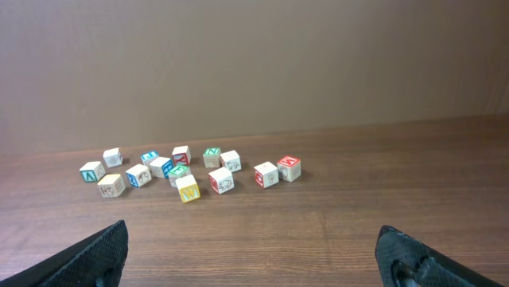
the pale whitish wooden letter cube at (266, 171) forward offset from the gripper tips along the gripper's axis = 30 cm
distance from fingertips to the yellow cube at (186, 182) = 34 cm
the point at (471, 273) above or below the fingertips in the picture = Below
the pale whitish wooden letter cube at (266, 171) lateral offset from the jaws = Right: 2 cm
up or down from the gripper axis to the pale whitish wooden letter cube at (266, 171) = Down
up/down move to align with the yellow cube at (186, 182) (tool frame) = Down: 16 cm
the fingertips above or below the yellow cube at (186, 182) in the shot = Below
